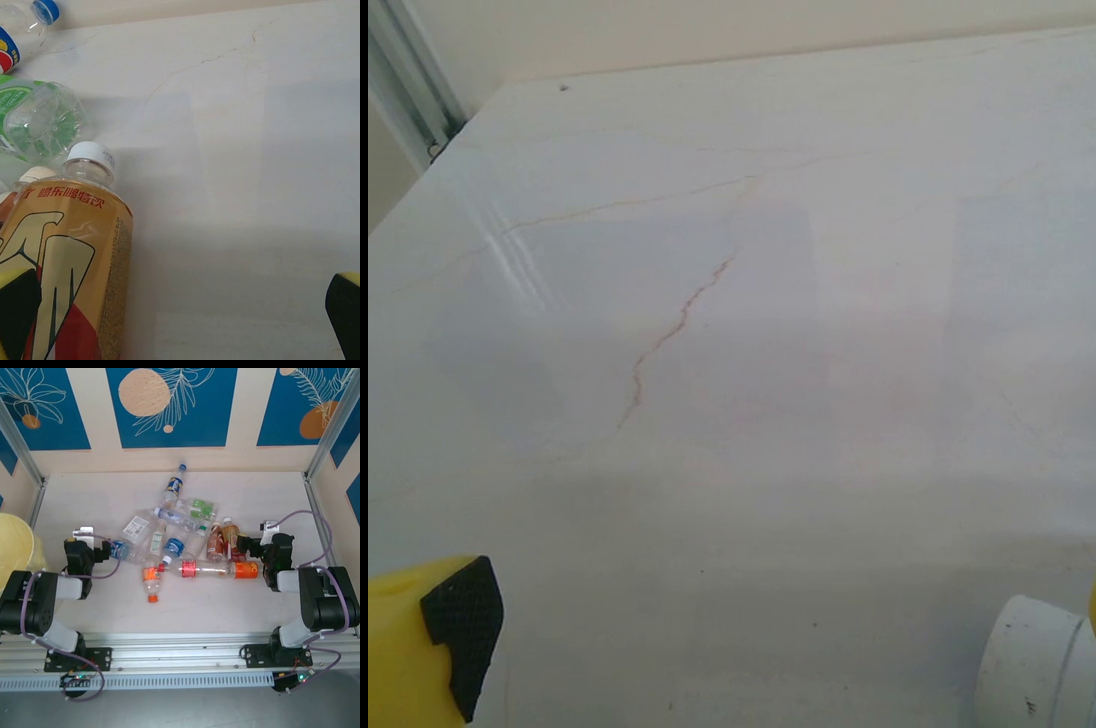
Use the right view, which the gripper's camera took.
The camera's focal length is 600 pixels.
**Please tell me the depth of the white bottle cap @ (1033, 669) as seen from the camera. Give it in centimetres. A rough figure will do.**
About 13 cm

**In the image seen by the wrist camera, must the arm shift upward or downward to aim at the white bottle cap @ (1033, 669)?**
Down

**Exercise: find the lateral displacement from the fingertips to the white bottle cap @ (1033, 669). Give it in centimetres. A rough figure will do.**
Right: 5 cm

